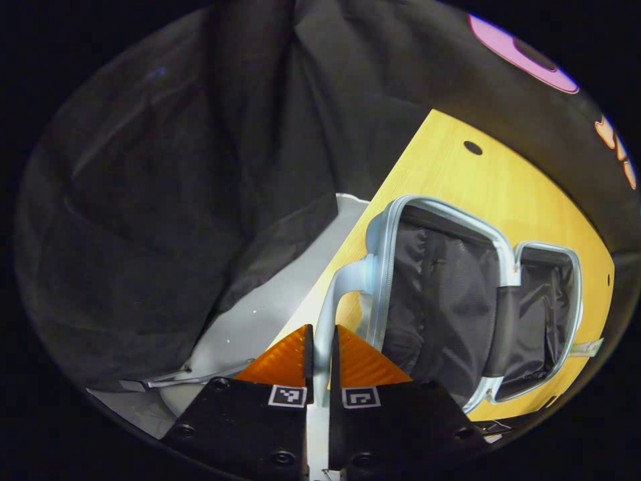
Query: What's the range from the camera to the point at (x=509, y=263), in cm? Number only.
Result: 17.2
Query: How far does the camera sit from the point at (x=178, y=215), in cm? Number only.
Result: 47.3
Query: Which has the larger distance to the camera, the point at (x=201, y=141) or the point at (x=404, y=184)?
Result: point at (x=201, y=141)
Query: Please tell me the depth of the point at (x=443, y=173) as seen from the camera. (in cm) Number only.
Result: 31.6
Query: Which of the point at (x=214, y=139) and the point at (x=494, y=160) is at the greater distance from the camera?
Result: point at (x=214, y=139)
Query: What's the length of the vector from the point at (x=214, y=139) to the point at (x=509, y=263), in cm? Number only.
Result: 62.9
